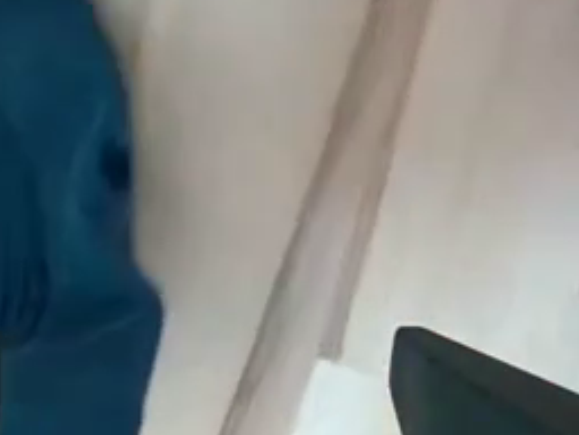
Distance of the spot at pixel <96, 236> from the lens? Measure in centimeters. approx. 14.6 cm
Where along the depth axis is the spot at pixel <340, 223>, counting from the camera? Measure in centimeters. approx. 16.7 cm
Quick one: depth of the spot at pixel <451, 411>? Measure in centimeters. approx. 9.5 cm
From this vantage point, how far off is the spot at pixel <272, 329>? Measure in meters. approx. 0.177 m
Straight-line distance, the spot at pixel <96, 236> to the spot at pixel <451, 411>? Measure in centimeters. approx. 8.0 cm
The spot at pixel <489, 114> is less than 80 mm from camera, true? no
